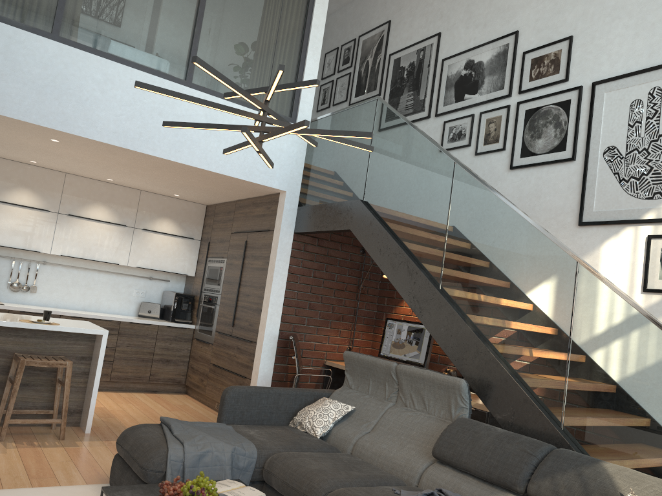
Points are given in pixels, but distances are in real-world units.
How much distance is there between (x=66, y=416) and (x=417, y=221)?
311 cm

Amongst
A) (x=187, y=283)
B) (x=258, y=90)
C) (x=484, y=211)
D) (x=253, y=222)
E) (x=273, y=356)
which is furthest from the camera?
(x=187, y=283)

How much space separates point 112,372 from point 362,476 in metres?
4.35

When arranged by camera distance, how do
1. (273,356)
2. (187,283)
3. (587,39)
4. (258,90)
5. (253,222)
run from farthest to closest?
(187,283)
(253,222)
(273,356)
(587,39)
(258,90)

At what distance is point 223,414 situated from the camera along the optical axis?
13.1 feet

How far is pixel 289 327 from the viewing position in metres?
5.81

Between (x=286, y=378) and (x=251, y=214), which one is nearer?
(x=286, y=378)

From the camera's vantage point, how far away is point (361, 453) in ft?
12.2

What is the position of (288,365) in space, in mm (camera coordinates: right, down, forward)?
(-429, 1188, 5805)

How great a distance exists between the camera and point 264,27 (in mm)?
5715

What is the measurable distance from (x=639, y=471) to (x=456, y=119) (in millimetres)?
3937

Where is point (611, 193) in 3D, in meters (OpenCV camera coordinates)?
(2.13, -0.42, 4.37)

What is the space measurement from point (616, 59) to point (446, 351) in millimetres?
2734

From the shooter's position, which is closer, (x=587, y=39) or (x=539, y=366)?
(x=539, y=366)

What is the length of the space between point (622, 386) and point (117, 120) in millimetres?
4226

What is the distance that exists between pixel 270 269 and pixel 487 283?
8.56ft

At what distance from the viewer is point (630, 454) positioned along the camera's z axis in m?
2.82

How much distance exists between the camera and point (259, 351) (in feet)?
18.6

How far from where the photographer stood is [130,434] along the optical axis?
136 inches

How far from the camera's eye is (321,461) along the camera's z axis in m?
3.33

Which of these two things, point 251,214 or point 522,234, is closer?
point 522,234

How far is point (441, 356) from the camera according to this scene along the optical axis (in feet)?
18.1

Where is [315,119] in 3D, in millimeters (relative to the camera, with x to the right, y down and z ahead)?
(-165, -1336, 5967)
